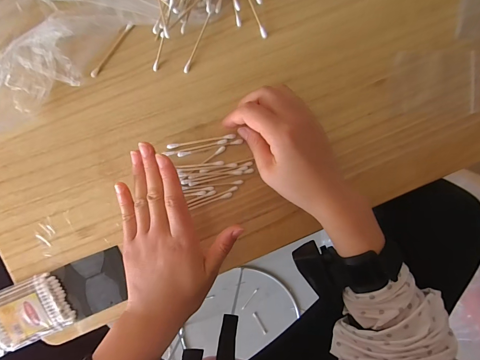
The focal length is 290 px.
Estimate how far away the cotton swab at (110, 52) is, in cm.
30.5
